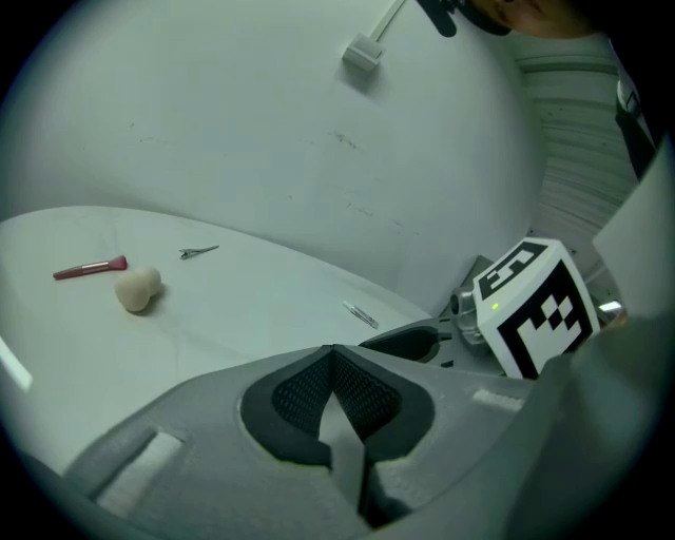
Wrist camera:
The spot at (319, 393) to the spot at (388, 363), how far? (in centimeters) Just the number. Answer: 4.9
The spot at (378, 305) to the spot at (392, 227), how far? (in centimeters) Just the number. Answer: 29.1
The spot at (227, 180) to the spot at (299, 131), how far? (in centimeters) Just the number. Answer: 21.1
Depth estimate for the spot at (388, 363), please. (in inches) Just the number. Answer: 2.9
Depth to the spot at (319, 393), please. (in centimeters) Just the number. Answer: 8.4
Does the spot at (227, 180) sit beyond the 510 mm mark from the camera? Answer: no
